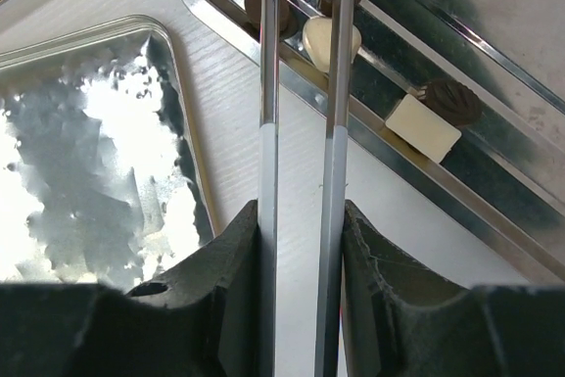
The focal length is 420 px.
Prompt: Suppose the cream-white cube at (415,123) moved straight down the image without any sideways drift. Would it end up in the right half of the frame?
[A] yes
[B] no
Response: A

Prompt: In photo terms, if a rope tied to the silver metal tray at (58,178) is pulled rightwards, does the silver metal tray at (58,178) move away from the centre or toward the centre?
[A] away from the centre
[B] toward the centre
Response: B

